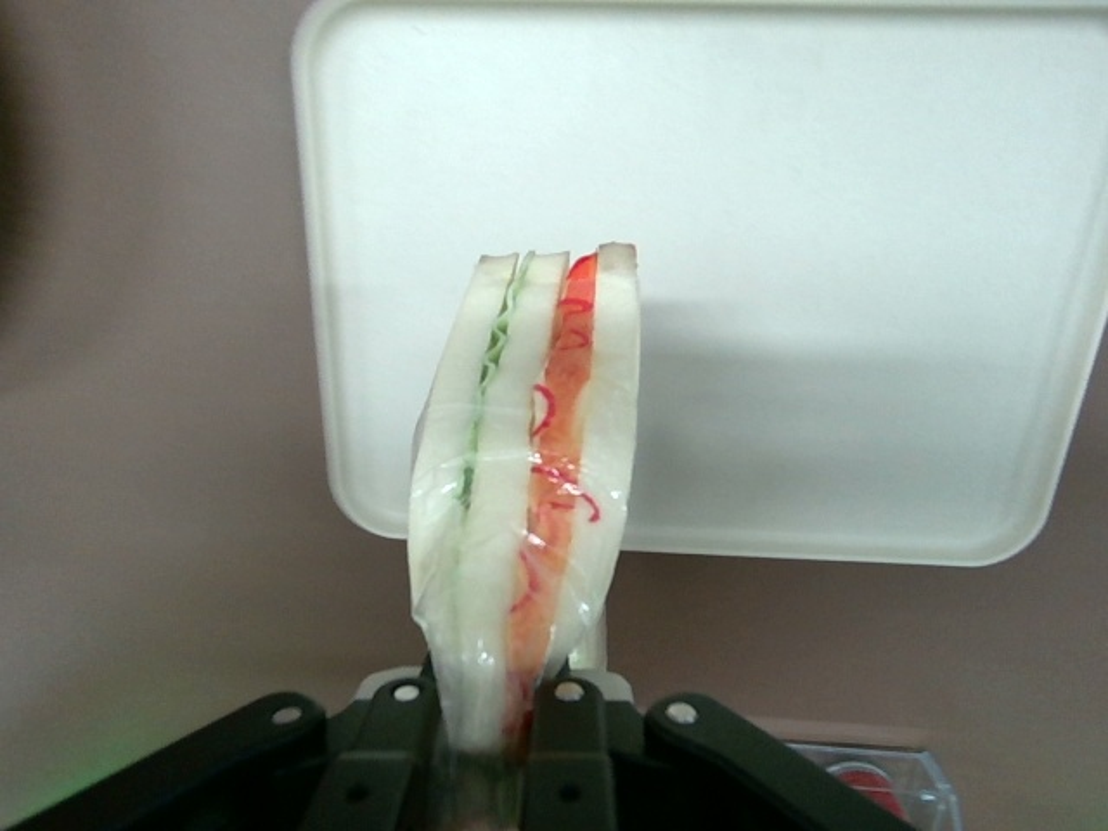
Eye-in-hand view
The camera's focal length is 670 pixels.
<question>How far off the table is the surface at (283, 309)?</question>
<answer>0.0 cm</answer>
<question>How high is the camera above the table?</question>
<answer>33.7 cm</answer>
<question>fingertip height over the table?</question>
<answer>20.1 cm</answer>
